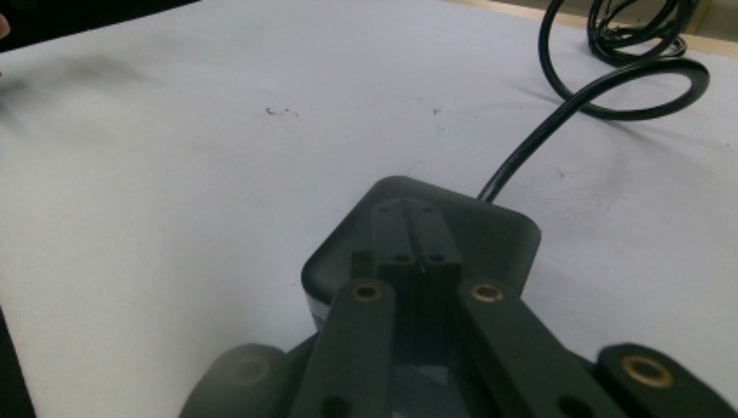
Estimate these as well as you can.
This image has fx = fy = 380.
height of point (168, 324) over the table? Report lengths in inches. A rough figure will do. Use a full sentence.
Point (168, 324) is 0 inches above the table.
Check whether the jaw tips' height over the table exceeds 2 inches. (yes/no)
yes
